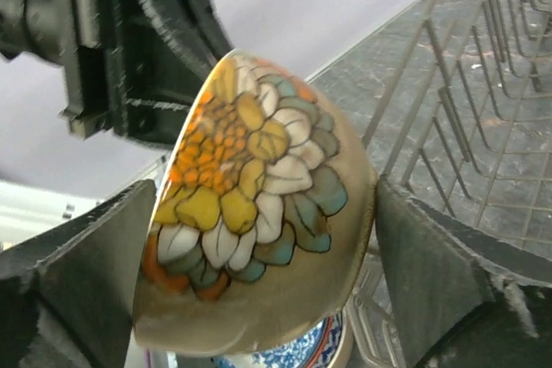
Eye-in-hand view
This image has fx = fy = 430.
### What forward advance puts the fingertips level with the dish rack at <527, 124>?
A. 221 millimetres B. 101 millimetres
A.

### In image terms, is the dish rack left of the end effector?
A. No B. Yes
A.

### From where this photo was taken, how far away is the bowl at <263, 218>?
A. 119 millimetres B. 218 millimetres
A.

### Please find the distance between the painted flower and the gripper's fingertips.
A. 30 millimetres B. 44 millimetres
A.

